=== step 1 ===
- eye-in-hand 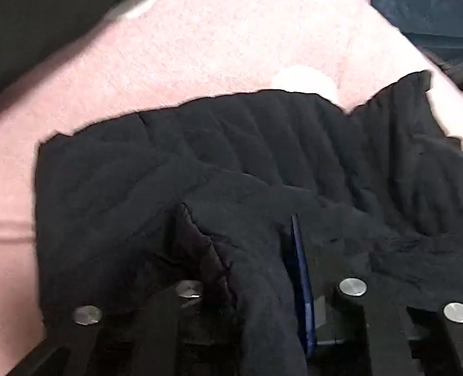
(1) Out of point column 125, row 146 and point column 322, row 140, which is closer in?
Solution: point column 125, row 146
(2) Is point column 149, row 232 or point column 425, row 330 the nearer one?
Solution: point column 425, row 330
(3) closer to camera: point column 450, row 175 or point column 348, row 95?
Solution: point column 450, row 175
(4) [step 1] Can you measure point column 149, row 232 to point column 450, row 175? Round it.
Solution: around 23 cm
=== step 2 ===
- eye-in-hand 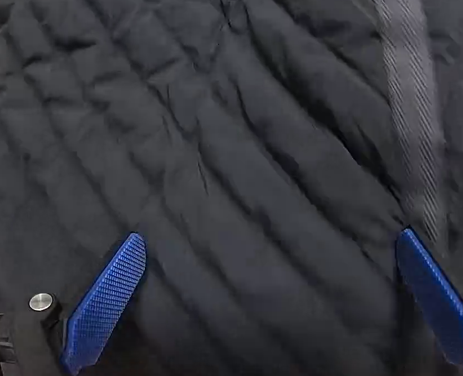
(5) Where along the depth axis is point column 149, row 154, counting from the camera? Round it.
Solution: around 13 cm
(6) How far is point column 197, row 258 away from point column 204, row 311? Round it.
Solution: around 2 cm
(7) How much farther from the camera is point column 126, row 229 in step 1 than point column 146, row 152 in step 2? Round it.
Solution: 5 cm
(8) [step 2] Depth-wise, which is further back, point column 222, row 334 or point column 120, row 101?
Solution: point column 120, row 101
